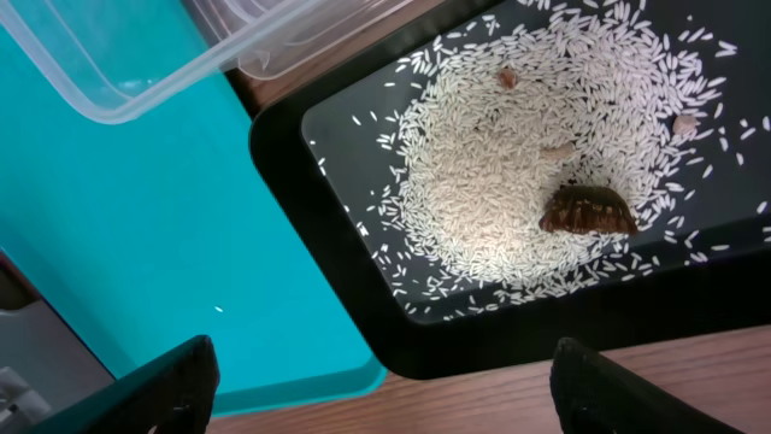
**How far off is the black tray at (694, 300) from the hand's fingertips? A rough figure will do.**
Distance is 20cm.

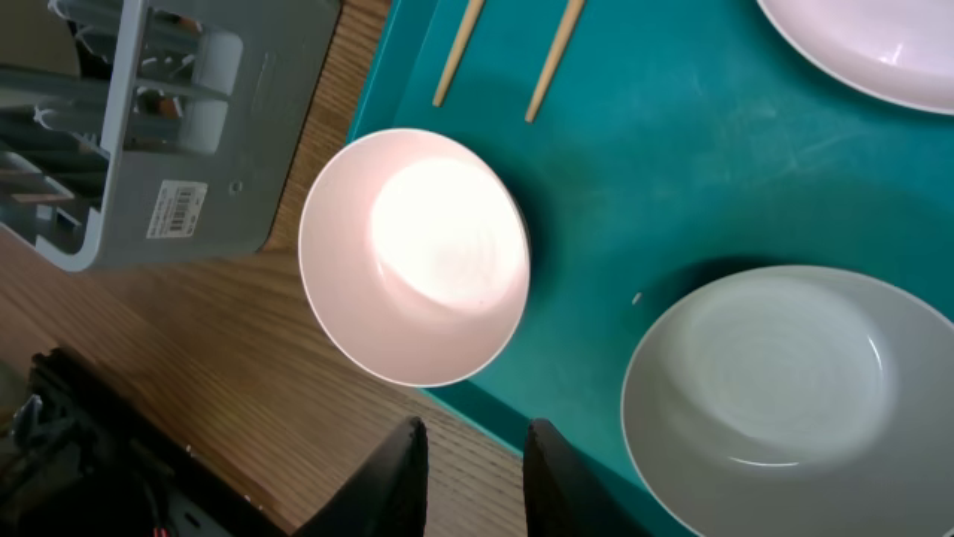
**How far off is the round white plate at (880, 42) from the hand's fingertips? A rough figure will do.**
Distance is 21cm.

